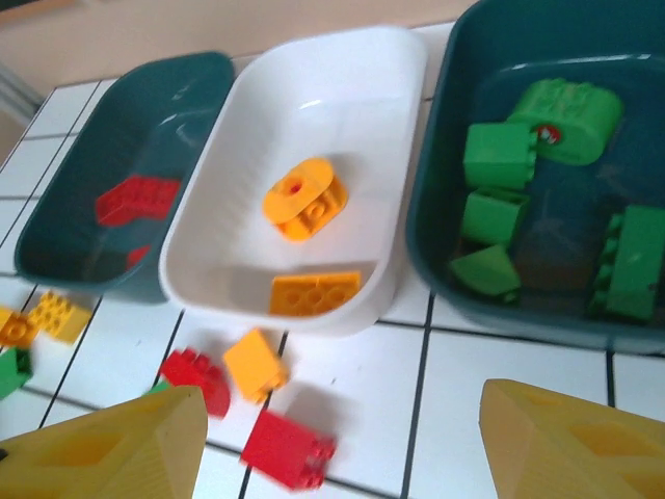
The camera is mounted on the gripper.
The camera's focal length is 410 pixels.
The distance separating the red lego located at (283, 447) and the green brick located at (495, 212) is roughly 18.6 cm.
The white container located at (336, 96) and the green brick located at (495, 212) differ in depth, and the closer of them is the green brick.
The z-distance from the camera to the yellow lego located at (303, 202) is 30.1 cm.
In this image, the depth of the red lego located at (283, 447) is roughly 23.0 cm.
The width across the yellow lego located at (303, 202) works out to 5.9 cm.
